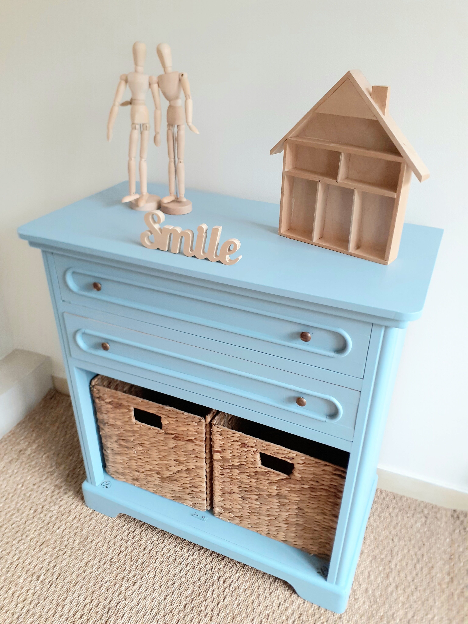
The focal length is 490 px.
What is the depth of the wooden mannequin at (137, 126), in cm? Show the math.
Endpoints: (135, 42), (134, 209)
True span ≈ 34.8 cm
Span in pixels = √((135 − 134)² + (209 − 42)²) = 167 px
Distance = focal length × true span / span in pixels = 490 × 34.8 / 167 = 102.1 cm
